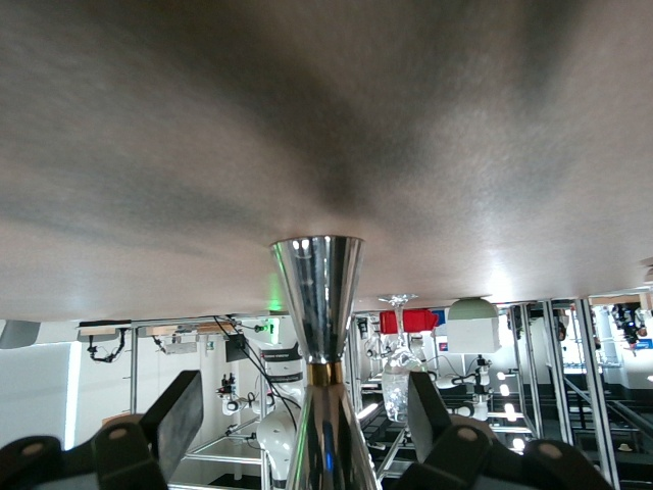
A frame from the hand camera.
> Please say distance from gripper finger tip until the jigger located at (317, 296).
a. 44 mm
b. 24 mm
a.
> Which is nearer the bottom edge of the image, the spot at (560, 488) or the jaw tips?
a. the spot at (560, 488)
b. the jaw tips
a.
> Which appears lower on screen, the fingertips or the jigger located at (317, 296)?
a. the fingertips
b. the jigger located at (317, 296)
a.
